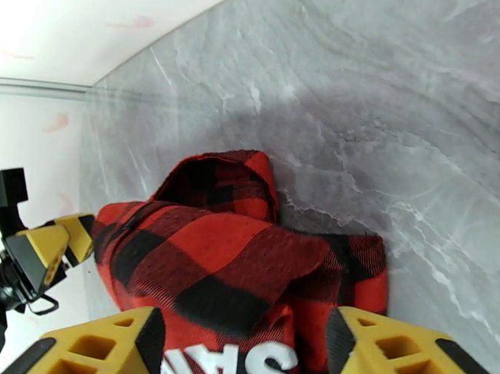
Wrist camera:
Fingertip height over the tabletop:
4 in.
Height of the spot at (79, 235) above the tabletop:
3 in.
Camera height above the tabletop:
6 in.
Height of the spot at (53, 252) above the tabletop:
5 in.
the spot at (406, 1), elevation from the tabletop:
0 in.
